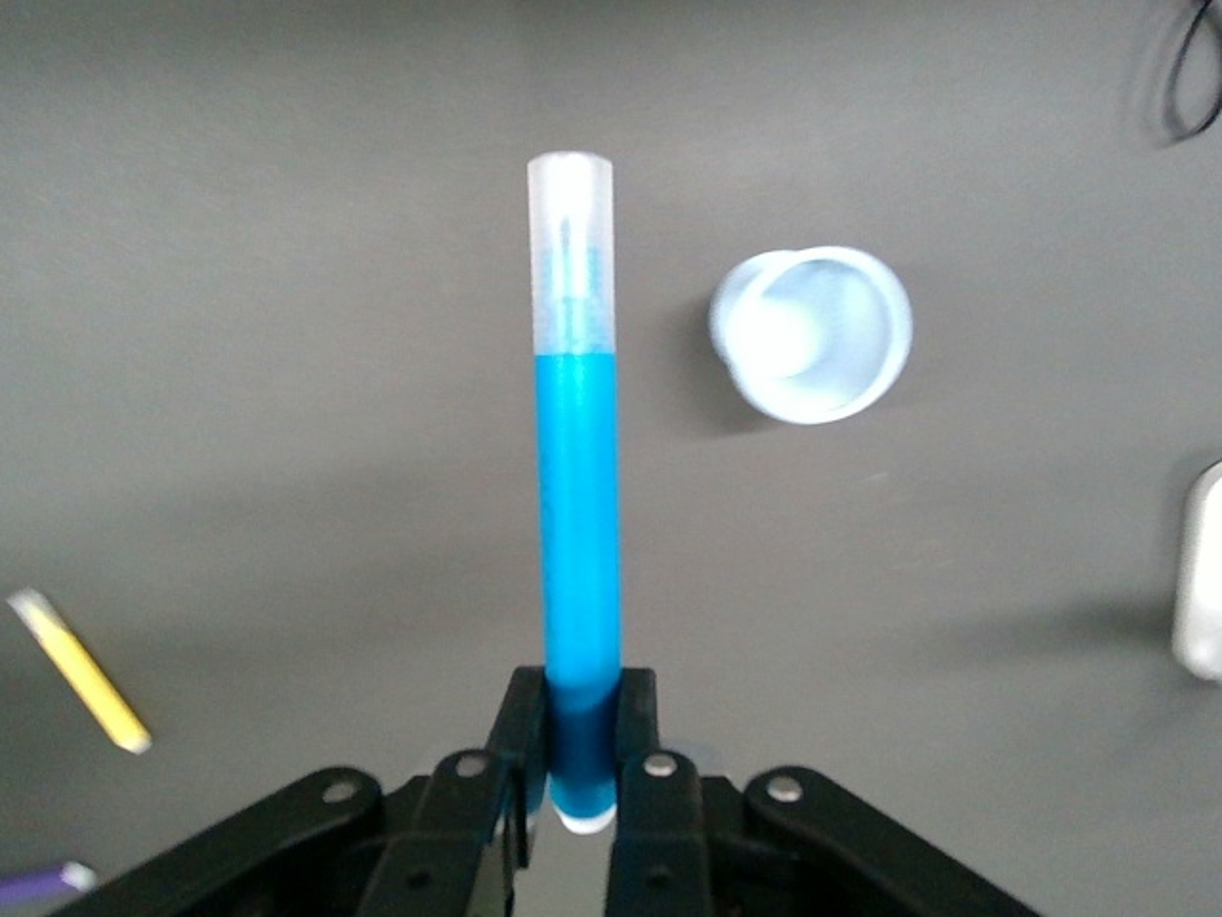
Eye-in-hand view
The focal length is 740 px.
1. Looking at this picture, how long is the blue marker, in centimeters?
Somewhere around 13.0 cm.
2. what depth is the blue marker at
Use centimeters.
Somewhere near 13.6 cm.
3. Hey, how wide's the blue marker, in centimeters?
It measures about 1.5 cm.
